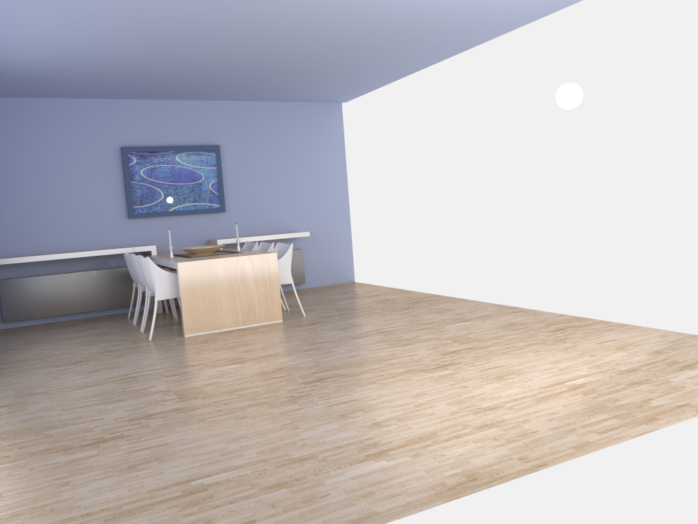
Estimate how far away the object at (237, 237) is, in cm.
698.4
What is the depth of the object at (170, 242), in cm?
664.6
